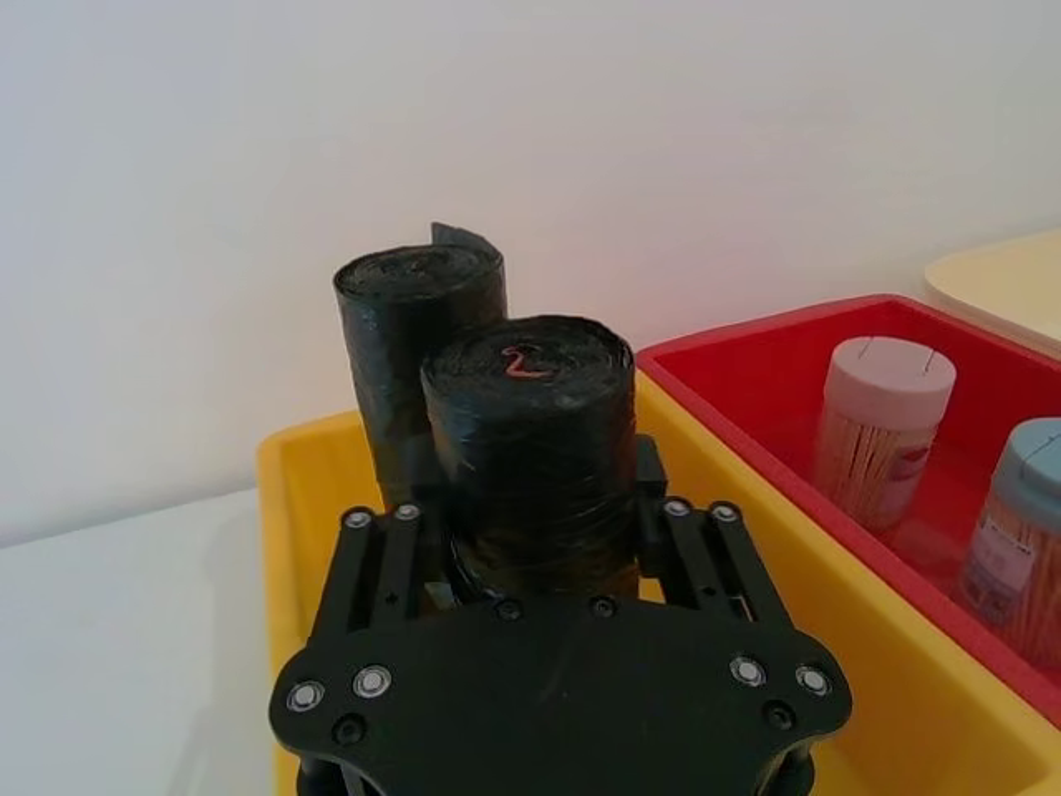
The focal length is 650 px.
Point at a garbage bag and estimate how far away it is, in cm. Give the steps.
Position in the image: (531, 423)
Edges: (439, 456), (634, 455)
Apparent size = √((634 - 439)² + (456 - 455)²) = 195 px
True size ≈ 4.5 cm
Depth = focal length · true size / apparent size = 650 · 4.5 / 195 = 15.0 cm
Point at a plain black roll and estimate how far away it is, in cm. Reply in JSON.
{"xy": [413, 325], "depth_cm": 18.3}
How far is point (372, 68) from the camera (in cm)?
29.2
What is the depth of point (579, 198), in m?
0.355
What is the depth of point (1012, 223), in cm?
49.1
